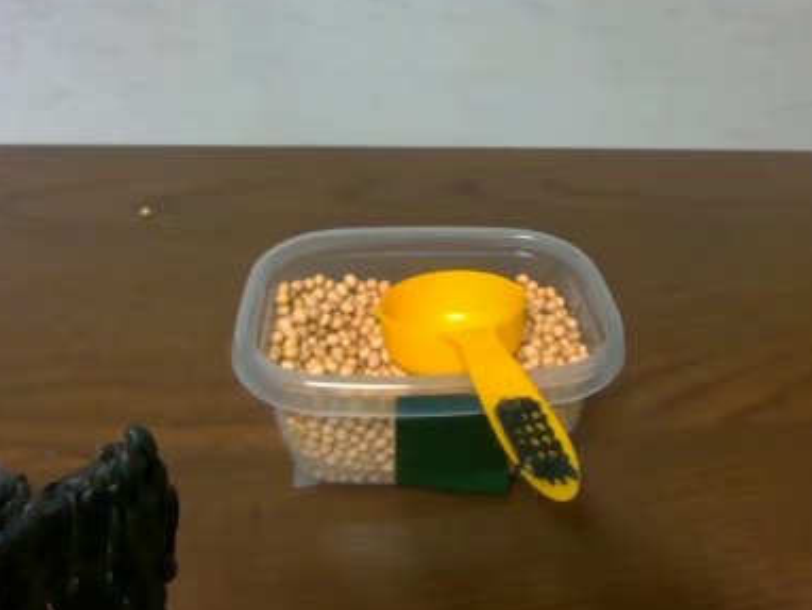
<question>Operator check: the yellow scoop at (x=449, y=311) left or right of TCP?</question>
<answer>Left</answer>
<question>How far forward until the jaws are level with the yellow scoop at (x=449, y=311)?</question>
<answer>About 19.9 cm</answer>
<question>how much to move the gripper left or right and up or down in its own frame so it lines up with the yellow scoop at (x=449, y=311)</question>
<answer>Left 2.3 cm; down 8.2 cm</answer>
